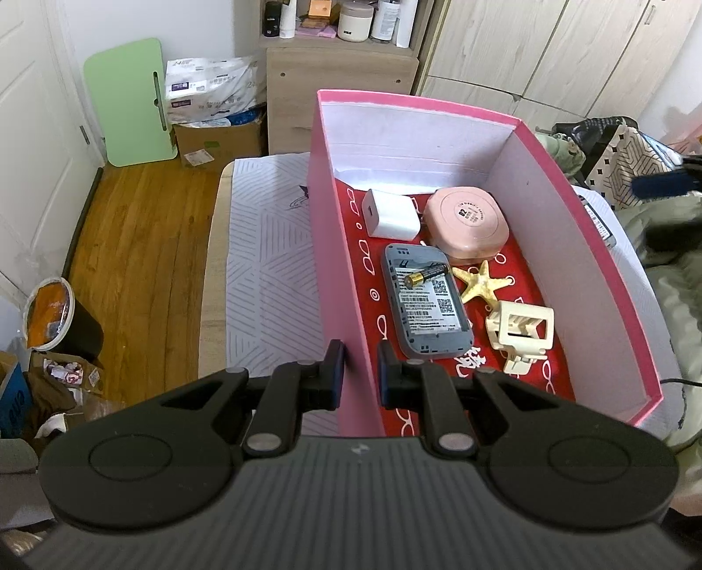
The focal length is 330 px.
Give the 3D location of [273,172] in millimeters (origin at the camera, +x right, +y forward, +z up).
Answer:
(-88, 328, 101)

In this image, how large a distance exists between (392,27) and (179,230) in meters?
1.016

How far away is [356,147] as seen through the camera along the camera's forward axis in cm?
28.8

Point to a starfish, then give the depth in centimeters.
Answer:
[479,280], 27.0 centimeters

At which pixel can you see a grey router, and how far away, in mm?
[428,303], 249 mm

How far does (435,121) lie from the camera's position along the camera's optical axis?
274 millimetres

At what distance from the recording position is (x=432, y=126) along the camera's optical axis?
0.914 ft

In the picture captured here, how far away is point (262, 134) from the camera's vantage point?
1.144m

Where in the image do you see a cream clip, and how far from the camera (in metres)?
(519, 335), 0.240 metres

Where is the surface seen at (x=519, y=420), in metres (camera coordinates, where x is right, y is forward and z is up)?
(0.037, 0.062, -0.034)

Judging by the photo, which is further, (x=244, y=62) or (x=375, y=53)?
(x=244, y=62)

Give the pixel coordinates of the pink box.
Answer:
(327, 245)

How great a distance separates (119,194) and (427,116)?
4.697 ft

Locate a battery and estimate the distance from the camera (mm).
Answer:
[427,274], 258 mm

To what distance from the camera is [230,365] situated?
0.223 meters

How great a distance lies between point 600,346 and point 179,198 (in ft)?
4.506

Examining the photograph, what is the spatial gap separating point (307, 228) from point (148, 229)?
43.42 inches

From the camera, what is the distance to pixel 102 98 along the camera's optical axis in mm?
940

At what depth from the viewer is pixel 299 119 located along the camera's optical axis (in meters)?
0.991

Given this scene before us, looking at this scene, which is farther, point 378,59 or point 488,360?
point 378,59

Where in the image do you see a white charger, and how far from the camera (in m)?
(390, 214), 0.274 m

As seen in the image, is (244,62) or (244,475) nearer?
(244,475)

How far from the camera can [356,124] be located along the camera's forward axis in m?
0.266
